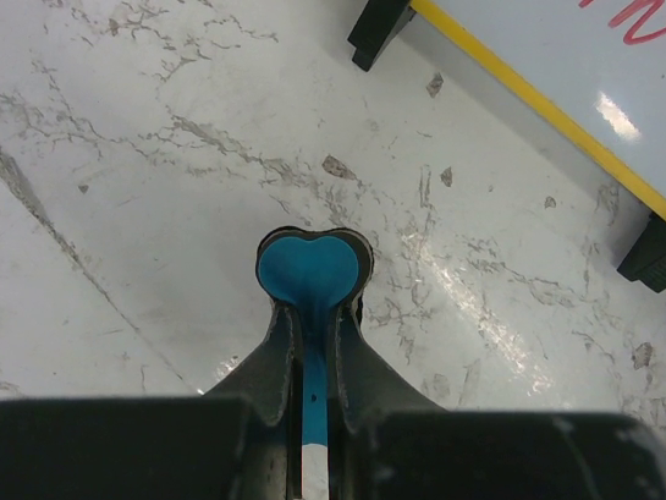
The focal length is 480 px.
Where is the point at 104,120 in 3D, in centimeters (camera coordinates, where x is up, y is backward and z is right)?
(5.6, -20.3, -9.8)

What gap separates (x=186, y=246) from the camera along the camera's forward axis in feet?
0.680

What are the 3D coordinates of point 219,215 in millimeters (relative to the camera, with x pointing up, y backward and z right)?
(15, -207, -49)

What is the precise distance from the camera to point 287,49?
20.6cm

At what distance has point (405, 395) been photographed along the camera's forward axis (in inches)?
3.28

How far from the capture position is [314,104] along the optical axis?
0.681 ft

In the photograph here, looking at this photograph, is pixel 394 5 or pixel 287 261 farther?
pixel 394 5

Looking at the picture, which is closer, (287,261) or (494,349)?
(287,261)

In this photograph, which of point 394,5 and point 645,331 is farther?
point 645,331

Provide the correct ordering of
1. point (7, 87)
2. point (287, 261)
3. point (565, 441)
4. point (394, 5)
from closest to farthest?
point (565, 441), point (287, 261), point (394, 5), point (7, 87)

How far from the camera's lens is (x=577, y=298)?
217 millimetres

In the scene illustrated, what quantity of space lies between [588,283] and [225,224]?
6.47 inches

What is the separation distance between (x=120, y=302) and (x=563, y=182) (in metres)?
0.203

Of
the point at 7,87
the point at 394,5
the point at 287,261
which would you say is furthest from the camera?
the point at 7,87

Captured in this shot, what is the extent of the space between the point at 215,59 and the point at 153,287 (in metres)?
0.102

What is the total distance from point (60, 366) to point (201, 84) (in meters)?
0.137

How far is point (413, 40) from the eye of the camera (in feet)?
0.684

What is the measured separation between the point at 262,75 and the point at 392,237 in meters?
0.090

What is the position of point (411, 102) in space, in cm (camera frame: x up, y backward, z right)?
(6.5, -21.0, 3.4)

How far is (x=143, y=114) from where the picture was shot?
0.669ft

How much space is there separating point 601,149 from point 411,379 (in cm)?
12.2

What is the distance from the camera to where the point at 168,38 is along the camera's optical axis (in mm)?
203

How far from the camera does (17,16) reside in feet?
0.655
